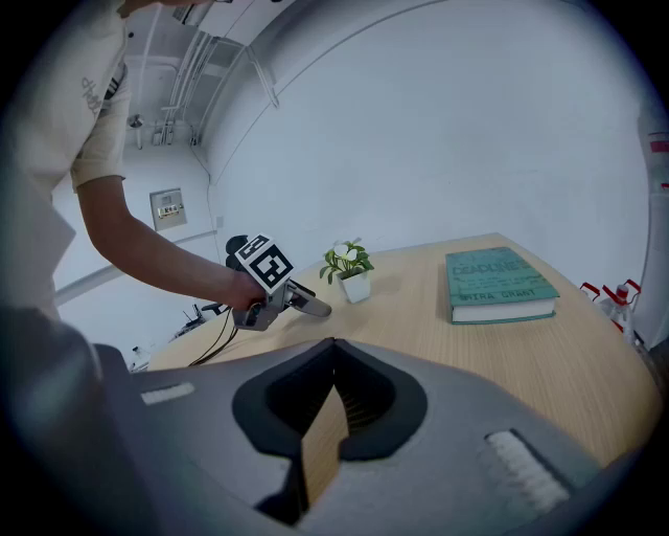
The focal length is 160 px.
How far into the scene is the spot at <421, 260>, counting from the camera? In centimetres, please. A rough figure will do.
roughly 49 cm

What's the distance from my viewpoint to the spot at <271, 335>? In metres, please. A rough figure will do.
roughly 0.32 m

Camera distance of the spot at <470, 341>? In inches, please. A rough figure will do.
roughly 6 in

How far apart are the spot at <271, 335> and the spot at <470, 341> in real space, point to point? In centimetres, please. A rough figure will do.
roughly 36 cm

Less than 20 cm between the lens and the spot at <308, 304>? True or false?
false

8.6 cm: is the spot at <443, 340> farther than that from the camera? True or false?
true

